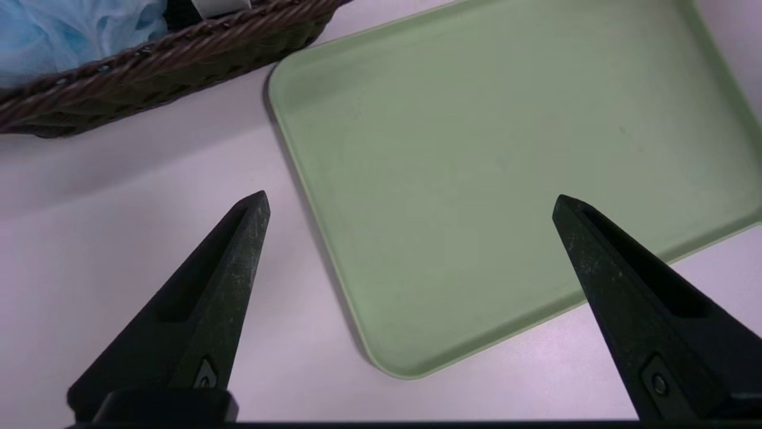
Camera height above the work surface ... 300 mm
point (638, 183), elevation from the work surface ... 0 mm
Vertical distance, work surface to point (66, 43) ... 93 mm
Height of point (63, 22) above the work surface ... 100 mm
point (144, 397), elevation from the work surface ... 236 mm
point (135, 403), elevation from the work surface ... 236 mm
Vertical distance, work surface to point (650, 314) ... 223 mm
